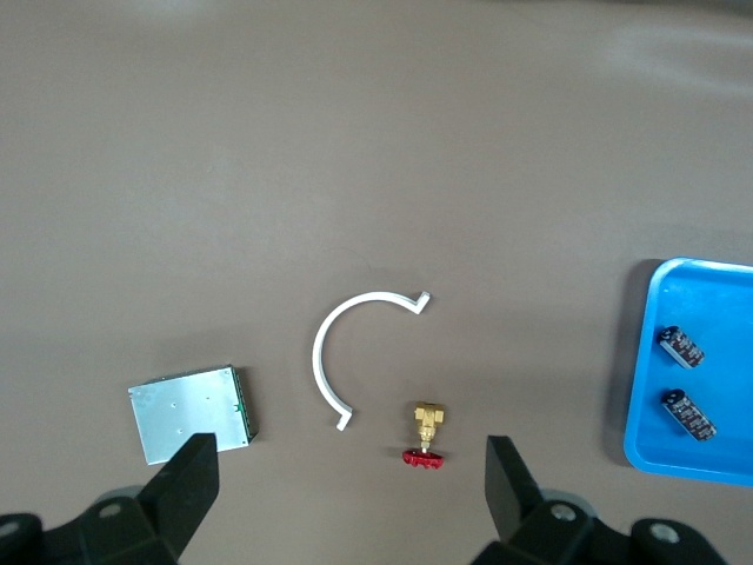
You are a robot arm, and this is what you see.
(1) Project the fingertip-to-white curved clip vector onto the approach axis: how long is it?
(A) 73.3 centimeters
(B) 262.3 centimeters
(C) 138.6 centimeters
(D) 38.7 centimeters
Solution: (D) 38.7 centimeters
(2) In the wrist camera image, what side-to-side and up-down translation aligns the tool tip with the white curved clip? Give it in cm.
Solution: 0.0 centimeters to the right, then 1.7 centimeters up.
